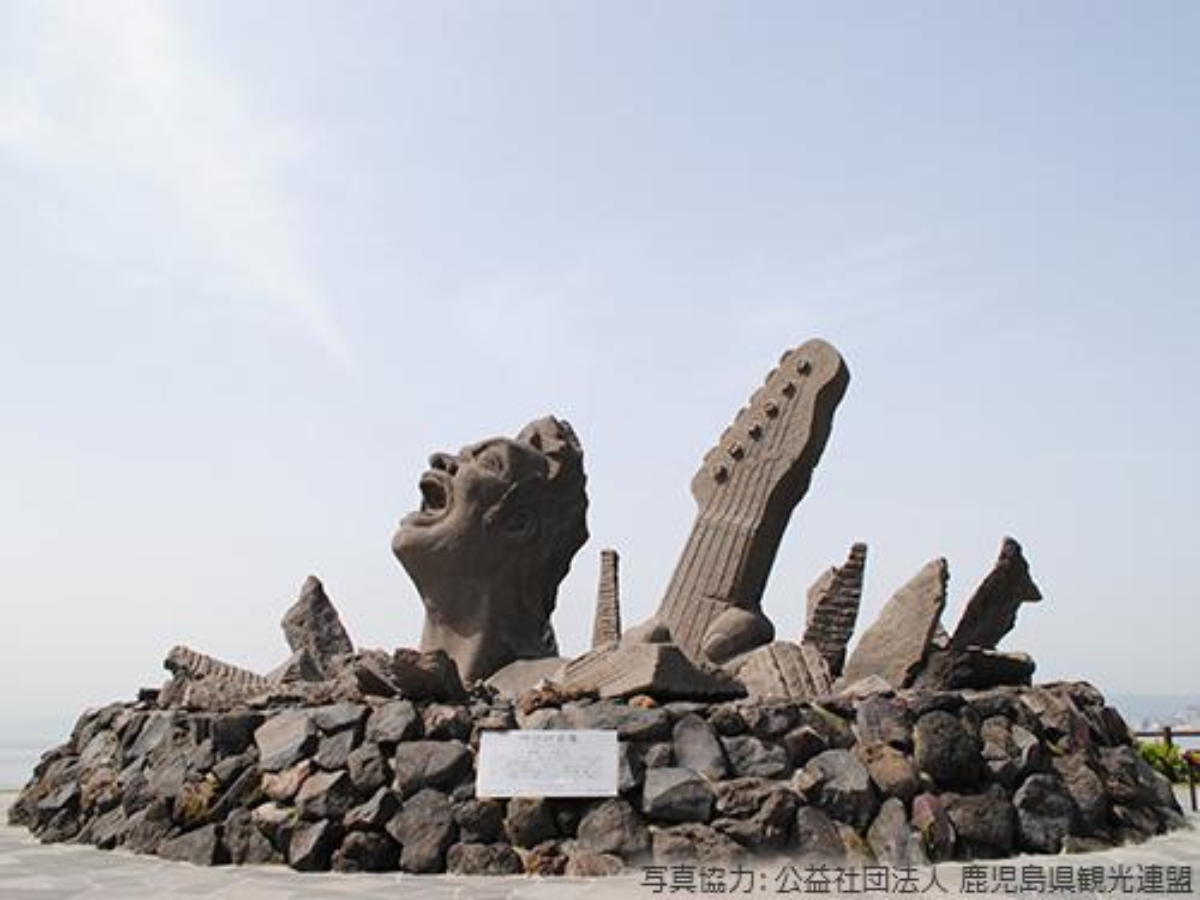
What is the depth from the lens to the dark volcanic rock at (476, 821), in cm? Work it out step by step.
Edge pixels: (455, 817), (504, 817)
Real size parallel to the image plane ≈ 21.4 cm
Size in pixels = 504 - 455 = 49 px
Focal length ≈ 1040 px
Depth = focal length * real size / size in pixels = 1040 * 21.4 / 49 = 454.2 cm
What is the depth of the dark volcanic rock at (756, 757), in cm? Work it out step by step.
Edge pixels: (726, 754), (788, 757)
Real size parallel to the image plane ≈ 28.3 cm
Size in pixels = sqrt((788 - 726)^2 + (757 - 754)^2) = 62 px
Depth = focal length * real size / size in pixels = 1040 * 28.3 / 62 = 474.7 cm
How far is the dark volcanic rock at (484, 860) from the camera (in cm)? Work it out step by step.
Edge pixels: (445, 858), (521, 858)
Real size parallel to the image plane ≈ 32.1 cm
Size in pixels = 521 - 445 = 76 px
Depth = focal length * real size / size in pixels = 1040 * 32.1 / 76 = 439.3 cm
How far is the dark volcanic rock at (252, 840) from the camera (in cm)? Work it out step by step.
Edge pixels: (241, 807), (241, 864)
Real size parallel to the image plane ≈ 27.0 cm
Size in pixels = 864 - 807 = 57 px
Depth = focal length * real size / size in pixels = 1040 * 27.0 / 57 = 492.6 cm
